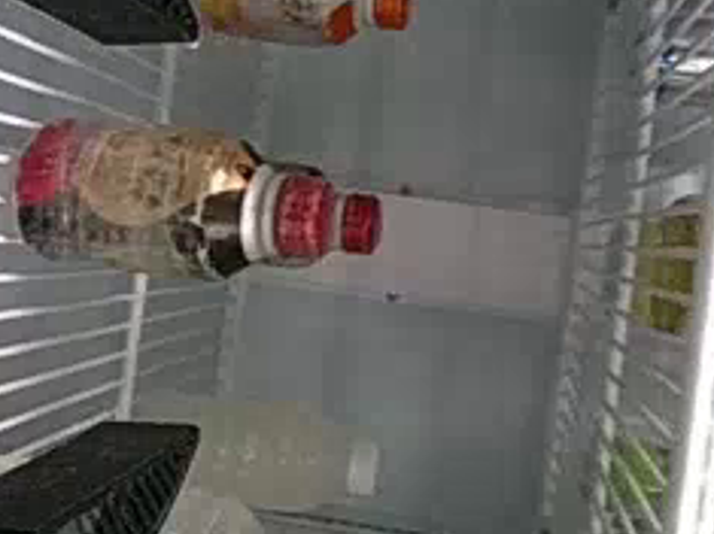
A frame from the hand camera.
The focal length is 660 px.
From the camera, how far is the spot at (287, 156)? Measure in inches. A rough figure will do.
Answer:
23 inches, roughly.
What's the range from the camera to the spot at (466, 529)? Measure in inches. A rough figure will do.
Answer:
About 22 inches.
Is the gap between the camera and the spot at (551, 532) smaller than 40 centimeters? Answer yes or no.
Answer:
No
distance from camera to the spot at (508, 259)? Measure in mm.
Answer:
Close to 540 millimeters.
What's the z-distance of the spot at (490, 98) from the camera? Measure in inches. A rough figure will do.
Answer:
21 inches.
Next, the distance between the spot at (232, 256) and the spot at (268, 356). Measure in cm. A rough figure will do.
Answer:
I'd say 31 centimeters.
